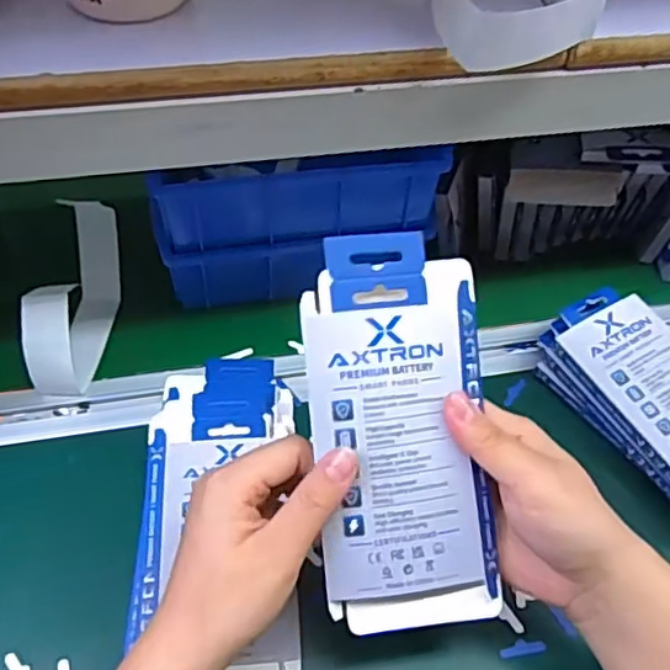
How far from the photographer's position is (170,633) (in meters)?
0.31

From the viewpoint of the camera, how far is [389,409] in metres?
0.34

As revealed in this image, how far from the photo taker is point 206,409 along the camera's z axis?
47.2 centimetres

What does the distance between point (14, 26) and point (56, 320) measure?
0.19 metres

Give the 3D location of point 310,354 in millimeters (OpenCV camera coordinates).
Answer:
(-11, 9, 335)

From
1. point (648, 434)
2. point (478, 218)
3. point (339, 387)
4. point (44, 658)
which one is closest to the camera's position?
point (339, 387)

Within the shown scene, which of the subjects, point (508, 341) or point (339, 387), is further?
point (508, 341)

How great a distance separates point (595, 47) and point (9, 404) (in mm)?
422

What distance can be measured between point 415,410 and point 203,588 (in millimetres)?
125

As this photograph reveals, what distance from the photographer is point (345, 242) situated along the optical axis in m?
0.34

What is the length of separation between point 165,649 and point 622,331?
0.35m

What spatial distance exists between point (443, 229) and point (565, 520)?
0.872 ft

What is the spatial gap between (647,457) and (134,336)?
0.36 m

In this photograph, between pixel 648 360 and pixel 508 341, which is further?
pixel 508 341

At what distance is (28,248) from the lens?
78.2 cm

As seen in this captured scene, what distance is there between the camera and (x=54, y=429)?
47.5cm

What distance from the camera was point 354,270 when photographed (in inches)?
13.21

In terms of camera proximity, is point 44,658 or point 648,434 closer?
point 44,658

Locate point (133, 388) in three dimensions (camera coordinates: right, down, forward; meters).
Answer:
(-0.140, 0.037, 0.494)

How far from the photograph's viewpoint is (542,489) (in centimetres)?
32.3

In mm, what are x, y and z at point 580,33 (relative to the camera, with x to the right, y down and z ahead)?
(120, -147, 349)

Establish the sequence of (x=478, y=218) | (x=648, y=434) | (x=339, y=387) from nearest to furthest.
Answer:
(x=339, y=387) < (x=648, y=434) < (x=478, y=218)

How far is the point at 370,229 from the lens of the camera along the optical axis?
501 millimetres
